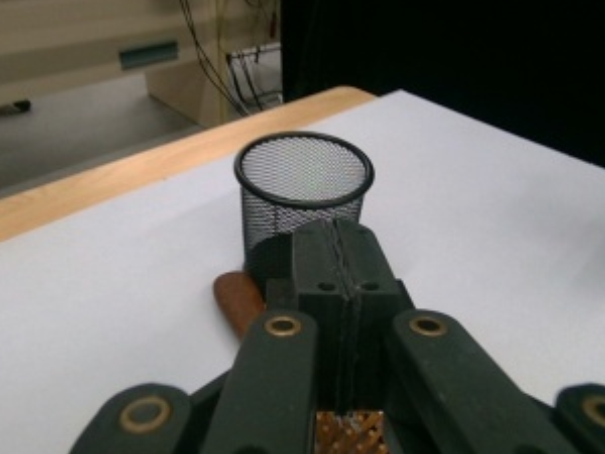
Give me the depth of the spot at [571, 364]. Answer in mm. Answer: 294
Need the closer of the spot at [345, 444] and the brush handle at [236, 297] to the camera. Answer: spot at [345, 444]
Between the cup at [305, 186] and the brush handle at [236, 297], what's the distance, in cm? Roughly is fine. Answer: 9
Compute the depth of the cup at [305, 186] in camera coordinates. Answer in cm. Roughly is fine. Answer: 32
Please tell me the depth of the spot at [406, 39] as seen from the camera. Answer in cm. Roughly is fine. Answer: 113
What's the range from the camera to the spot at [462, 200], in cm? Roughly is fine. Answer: 44
